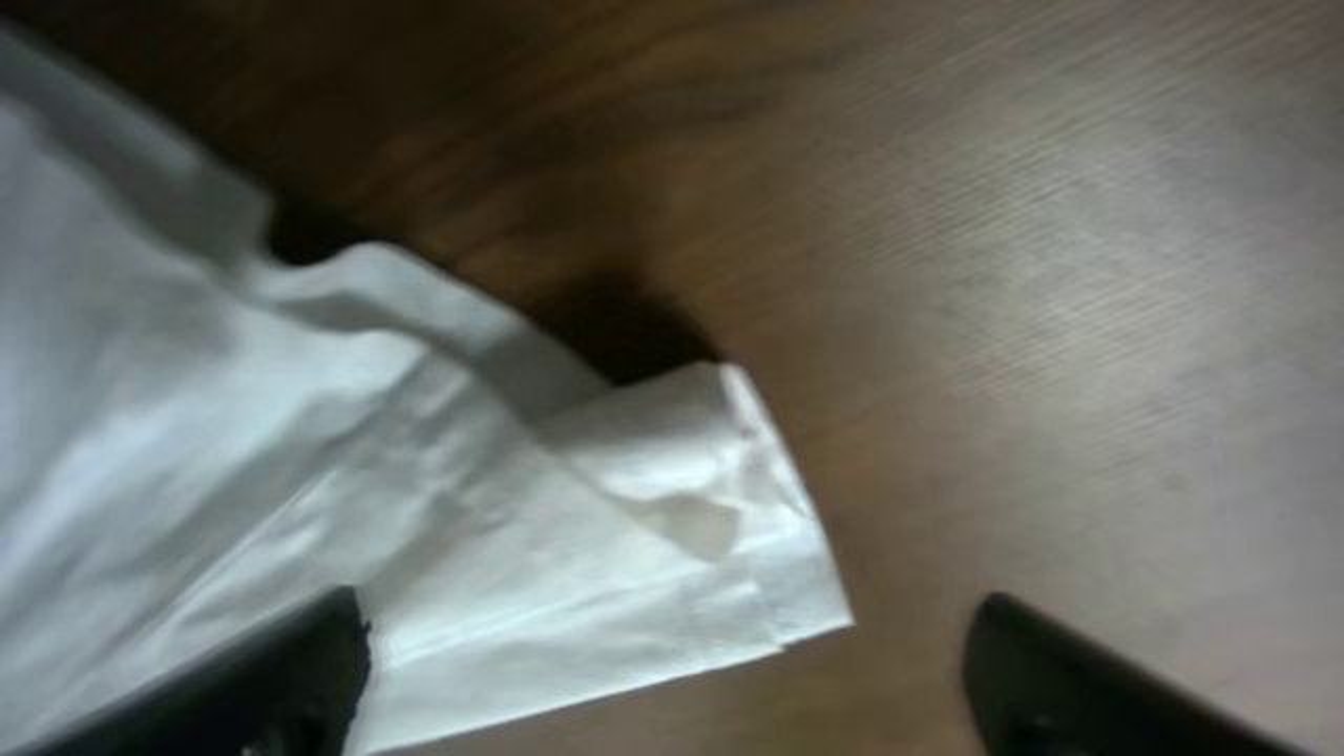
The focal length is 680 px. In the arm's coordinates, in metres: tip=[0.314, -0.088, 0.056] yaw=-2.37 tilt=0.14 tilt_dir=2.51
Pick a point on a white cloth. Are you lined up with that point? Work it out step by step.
White cloth: at (290, 431)
Spot straight below the gripper: (660, 376)
Error right in the picture ≈ -0.081 m
Error up in the picture ≈ -0.010 m
Picture right, in the arm's axes = (cos(yaw), sin(yaw)) = (cos(-2.37), sin(-2.37)) = (-0.717, -0.697)
Picture up, in the arm's axes = (-sin(yaw), cos(yaw)) = (0.697, -0.717)
Move = error right × picture right + error up × picture up = -0.081 × (-0.717, -0.697) + (-0.010) × (0.697, -0.717) = (0.051, 0.064) m
New position = tip + move = (0.314, -0.088) + (0.051, 0.064) = (0.365, -0.024) m
Distance to move = √(0.051² + 0.064²) = 0.082 m
Lined up (within 0.02 m)? 0.082 ≥ 0.02, so no
